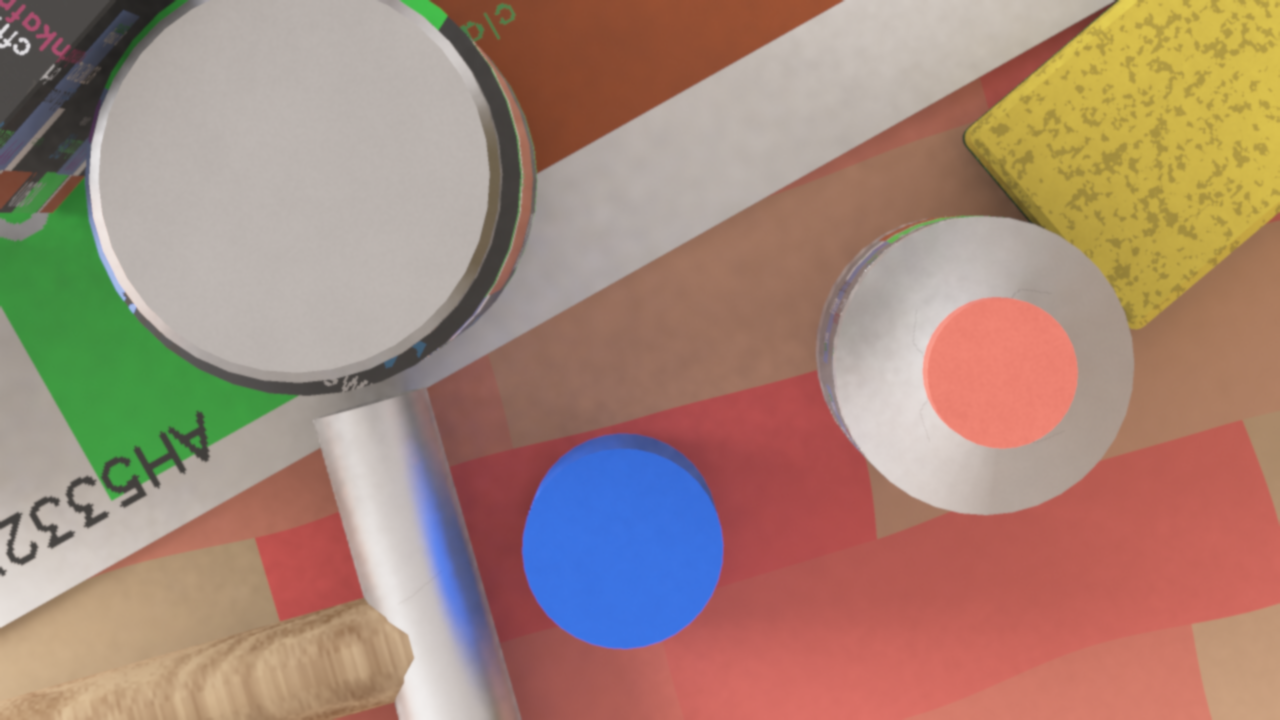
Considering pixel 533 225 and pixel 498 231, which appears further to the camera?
pixel 533 225

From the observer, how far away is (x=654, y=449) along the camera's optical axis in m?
0.848

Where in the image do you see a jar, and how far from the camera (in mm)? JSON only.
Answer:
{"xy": [308, 187], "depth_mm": 738}

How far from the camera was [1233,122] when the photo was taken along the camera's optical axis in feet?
2.832

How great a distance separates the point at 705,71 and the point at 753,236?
0.131ft

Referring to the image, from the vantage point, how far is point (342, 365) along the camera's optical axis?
739mm

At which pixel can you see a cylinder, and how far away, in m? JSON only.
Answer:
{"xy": [623, 542], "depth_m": 0.833}

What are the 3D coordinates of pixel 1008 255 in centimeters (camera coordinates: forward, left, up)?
(79.1, -7.6, 2.2)

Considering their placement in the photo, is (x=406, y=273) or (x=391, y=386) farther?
(x=391, y=386)

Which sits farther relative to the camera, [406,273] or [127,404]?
[127,404]

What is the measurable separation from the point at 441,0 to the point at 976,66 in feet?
0.409

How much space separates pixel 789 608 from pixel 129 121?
23.0cm

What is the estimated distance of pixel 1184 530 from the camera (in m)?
0.892

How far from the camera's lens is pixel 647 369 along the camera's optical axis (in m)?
0.891

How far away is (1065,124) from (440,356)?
0.504 feet

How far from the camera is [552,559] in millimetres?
833

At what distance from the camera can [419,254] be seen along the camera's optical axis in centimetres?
73.8

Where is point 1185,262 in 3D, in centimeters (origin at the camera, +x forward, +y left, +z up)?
(86.4, -12.3, 2.2)

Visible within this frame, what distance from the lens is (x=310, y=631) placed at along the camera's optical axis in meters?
0.870
